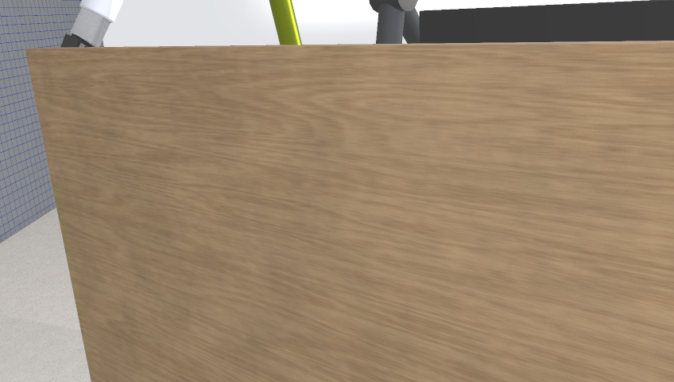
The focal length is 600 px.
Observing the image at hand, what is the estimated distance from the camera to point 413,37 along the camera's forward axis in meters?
1.135

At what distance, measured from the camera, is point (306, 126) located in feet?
1.817

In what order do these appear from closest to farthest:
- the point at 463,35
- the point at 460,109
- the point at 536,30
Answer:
the point at 460,109, the point at 536,30, the point at 463,35

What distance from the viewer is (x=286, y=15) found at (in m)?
1.140

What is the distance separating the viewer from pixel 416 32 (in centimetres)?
111.5

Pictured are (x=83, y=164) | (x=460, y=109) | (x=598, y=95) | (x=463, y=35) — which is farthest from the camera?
(x=83, y=164)

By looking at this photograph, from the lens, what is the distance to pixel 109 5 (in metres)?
1.126

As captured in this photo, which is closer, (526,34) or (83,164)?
(526,34)

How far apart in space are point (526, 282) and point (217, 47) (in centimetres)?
36.7

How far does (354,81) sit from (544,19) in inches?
11.67

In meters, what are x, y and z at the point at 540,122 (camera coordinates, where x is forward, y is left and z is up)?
(0.418, -0.141, 0.048)

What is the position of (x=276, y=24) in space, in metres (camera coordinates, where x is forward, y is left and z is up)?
(1.153, 0.116, 0.319)

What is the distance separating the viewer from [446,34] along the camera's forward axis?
78.7 cm

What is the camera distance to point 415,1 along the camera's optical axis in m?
0.984

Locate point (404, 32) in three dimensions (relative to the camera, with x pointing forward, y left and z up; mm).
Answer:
(1105, -125, 291)

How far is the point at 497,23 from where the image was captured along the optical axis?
0.726 m

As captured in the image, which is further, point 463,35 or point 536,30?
point 463,35

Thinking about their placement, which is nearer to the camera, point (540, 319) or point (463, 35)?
point (540, 319)

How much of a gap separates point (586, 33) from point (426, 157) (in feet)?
0.959

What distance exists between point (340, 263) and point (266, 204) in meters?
0.103

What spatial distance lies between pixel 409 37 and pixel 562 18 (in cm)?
49.5

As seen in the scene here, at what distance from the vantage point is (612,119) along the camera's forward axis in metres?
0.388

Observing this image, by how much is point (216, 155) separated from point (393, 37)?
452mm
